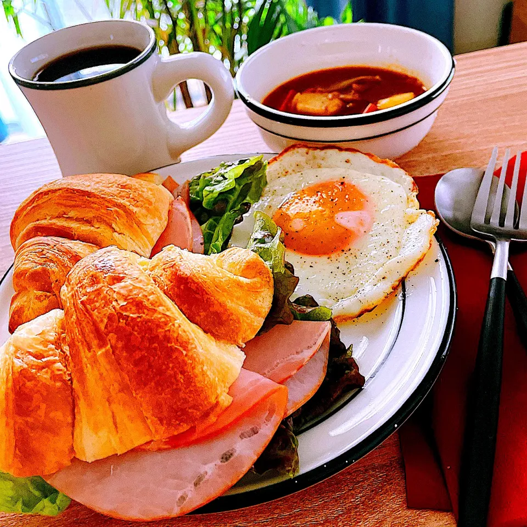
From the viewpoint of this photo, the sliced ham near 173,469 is 309 millimeters away.
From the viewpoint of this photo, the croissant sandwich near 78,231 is 382 millimeters away.
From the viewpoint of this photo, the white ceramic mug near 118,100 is 424 millimeters away.
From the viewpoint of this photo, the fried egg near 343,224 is 425 millimeters away.
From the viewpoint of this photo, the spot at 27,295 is 362 millimeters away.
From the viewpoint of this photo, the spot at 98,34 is 456 millimeters away.
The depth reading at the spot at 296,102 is 484 millimeters.
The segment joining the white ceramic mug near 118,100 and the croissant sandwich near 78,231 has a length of 83 millimeters.
